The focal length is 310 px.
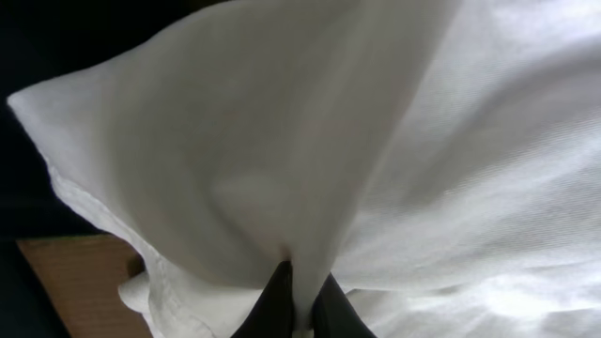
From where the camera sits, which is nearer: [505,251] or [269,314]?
[269,314]

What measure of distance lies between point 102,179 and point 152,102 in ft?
0.11

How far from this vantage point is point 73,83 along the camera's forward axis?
10.0 cm

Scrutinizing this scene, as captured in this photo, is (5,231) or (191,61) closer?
(191,61)

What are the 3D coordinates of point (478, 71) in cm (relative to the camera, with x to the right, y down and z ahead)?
(5.5, -3.1, 9.5)

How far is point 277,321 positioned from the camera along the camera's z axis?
6.0 centimetres

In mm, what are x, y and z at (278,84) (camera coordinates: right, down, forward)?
(-8, -28, 101)

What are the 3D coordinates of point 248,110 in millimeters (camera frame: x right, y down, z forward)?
(-19, -20, 105)

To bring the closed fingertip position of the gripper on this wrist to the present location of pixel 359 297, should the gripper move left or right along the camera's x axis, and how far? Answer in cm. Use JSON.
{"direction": "right", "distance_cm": 2.5}

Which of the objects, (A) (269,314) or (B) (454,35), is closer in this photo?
(A) (269,314)

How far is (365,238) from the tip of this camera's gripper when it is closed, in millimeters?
30

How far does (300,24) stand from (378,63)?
0.03 m

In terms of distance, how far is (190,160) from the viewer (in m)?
0.11

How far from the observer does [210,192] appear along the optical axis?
0.11 metres

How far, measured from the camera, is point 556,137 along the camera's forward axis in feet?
0.32

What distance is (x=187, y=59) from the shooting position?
98 mm

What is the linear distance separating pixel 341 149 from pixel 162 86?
0.06 meters

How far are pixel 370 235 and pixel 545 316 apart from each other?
3.52 inches

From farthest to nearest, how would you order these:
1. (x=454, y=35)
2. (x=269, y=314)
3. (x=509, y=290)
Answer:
(x=509, y=290), (x=454, y=35), (x=269, y=314)

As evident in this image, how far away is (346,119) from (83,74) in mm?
89

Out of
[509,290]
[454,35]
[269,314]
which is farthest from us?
[509,290]

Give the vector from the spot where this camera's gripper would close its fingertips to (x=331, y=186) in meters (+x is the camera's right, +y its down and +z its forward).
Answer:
(0.011, -0.028, 0.015)

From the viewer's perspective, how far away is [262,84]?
102 mm

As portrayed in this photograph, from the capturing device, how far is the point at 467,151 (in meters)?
0.10

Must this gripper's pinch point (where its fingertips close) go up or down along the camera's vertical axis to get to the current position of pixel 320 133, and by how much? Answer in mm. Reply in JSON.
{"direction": "up", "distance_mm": 46}

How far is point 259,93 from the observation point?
4.04 inches

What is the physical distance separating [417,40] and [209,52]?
0.07 metres
